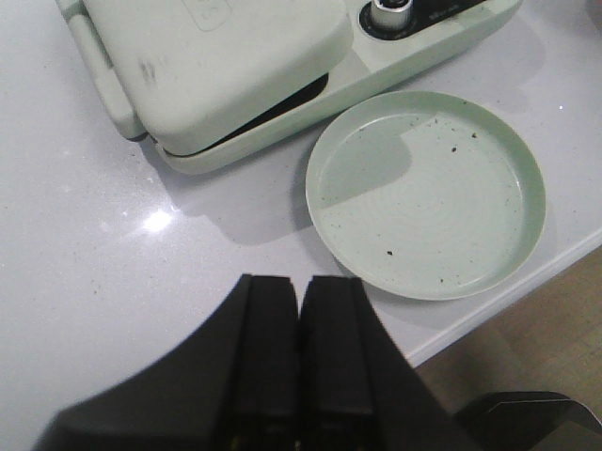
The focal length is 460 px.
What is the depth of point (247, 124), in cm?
34.4
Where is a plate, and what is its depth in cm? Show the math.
Pixel: (425, 192)
Opposite edges: (307, 195), (545, 195)
Size in pixels = 545 - 307 = 238 px
Physical size: about 18.2 cm
Depth = focal length * physical size / size in pixels = 460 * 18.2 / 238 = 35.2 cm
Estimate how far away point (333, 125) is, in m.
0.39
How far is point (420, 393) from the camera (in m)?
0.08
